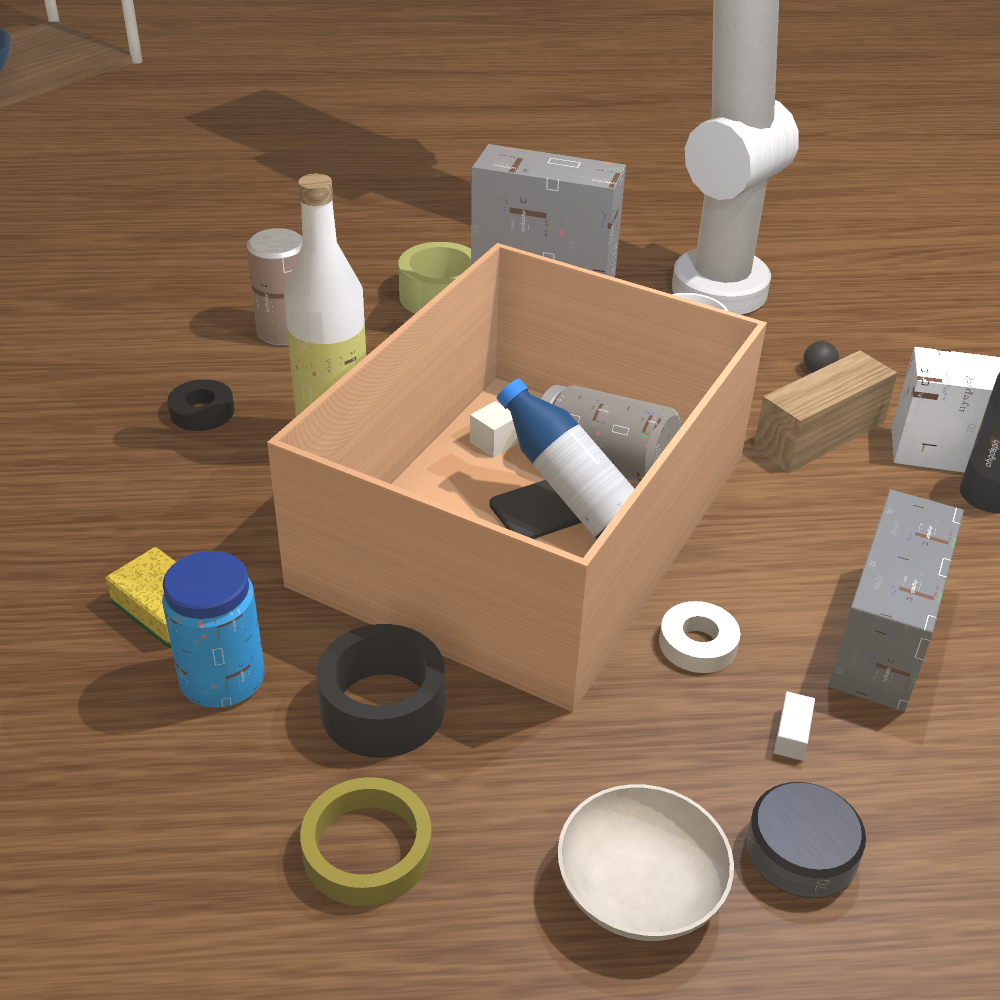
Query: Checking: how far is the block at (x=824, y=410) from my camera right now, in m? Tell me briefly.
Result: Approximately 1.30 m.
Query: need distance the block at (x=824, y=410) to the can at (x=805, y=839)
Answer in m. Tell me briefly.
Result: Roughly 0.51 m in a straight line.
Query: Distance of the can at (x=805, y=839) from the lens, in m? Tell me briefly.
Result: 0.94 m.
Query: From the camera, how far is the spot at pixel (x=691, y=341), in m? Tell me briefly.
Result: Somewhere near 1.28 m.
Query: Which of the spot at pixel (x=327, y=128) and the spot at pixel (x=449, y=340) is at the greater distance from the camera? Answer in a sentence.
Result: I think the spot at pixel (x=327, y=128).
